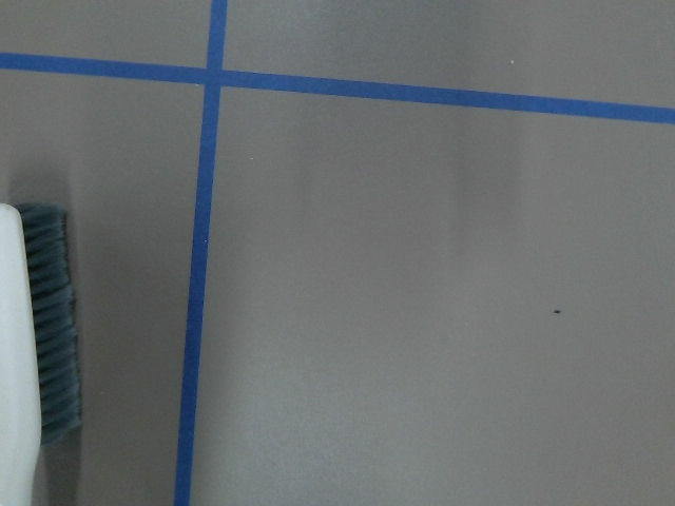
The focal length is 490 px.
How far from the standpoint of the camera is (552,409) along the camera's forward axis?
1.049 ft

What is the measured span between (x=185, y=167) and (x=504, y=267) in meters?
0.214

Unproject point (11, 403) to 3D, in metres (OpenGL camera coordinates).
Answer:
(-0.172, -0.080, -0.255)

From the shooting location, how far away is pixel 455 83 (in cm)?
31.1

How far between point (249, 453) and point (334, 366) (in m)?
0.079

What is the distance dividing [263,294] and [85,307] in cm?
11.3

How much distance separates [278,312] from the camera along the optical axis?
31.3 centimetres

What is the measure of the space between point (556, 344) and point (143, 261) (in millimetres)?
271

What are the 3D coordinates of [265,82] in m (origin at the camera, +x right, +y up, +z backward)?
(-0.046, 0.107, -0.308)

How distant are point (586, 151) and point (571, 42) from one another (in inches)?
2.76

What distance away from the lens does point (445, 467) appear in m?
0.319

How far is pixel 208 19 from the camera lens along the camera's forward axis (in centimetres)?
30.6

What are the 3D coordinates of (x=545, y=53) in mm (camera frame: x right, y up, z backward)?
(133, 127, -312)

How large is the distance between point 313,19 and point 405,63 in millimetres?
64

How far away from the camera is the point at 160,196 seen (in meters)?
0.309

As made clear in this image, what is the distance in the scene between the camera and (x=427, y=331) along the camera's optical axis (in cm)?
31.6

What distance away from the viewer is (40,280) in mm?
287

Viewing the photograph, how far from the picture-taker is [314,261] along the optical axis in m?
0.313
